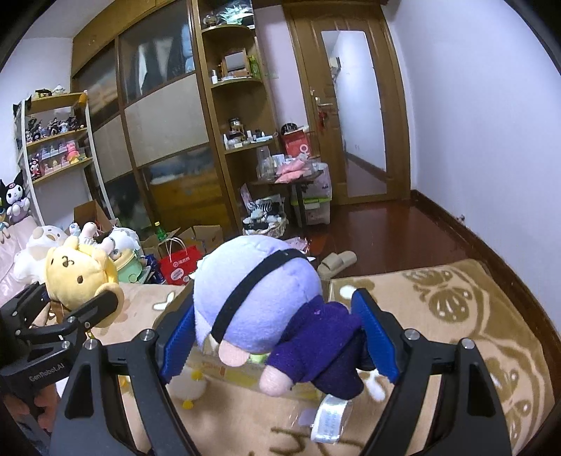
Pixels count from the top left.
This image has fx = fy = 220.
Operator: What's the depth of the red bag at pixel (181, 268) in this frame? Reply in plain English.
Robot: The camera is 3.3 ft from the red bag at pixel (181, 268).
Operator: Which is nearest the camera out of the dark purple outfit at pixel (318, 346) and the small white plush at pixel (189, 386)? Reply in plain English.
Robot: Looks like the dark purple outfit.
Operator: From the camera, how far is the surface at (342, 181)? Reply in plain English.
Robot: It's roughly 6.0 ft from the lens.
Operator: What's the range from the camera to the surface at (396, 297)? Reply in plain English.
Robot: About 1.2 ft from the camera.
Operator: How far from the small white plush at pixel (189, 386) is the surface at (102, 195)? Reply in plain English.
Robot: About 6.3 ft.
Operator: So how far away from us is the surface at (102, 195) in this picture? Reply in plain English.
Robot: Roughly 4.6 ft from the viewpoint.
